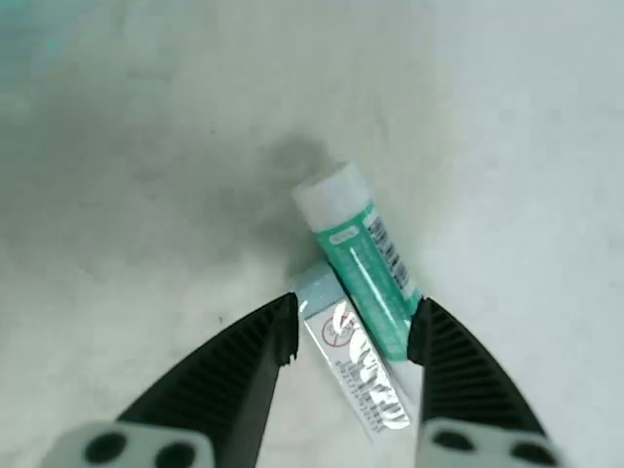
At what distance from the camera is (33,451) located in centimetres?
14.5

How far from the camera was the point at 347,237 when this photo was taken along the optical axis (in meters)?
0.14

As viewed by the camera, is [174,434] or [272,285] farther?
[272,285]

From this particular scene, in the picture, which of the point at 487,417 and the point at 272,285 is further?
the point at 272,285

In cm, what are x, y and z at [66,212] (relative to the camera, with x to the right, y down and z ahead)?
(-7.6, -0.7, 13.2)

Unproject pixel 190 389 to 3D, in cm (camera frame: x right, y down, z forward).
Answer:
(-2.6, 3.1, 8.9)

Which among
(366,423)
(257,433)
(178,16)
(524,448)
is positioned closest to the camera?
(524,448)

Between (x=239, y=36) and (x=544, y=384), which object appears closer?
(x=239, y=36)

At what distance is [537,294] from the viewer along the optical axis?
173 millimetres

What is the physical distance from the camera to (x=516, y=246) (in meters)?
0.17

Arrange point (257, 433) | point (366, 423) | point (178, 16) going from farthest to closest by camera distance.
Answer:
point (366, 423), point (178, 16), point (257, 433)

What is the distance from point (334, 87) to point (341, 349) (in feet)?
0.28

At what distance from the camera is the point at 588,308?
0.18m

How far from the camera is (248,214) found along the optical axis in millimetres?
144

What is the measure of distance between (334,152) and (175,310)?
0.07 m

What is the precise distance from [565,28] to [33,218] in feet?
0.60

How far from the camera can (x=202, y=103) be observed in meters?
0.13

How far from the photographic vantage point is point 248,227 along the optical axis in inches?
5.69

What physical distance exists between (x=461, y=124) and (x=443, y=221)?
1.35 inches

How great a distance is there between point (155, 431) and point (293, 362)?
3.41 inches

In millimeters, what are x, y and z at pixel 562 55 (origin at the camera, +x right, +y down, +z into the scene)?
(84, -62, 153)

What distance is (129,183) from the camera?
0.13 meters

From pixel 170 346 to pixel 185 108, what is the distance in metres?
0.08
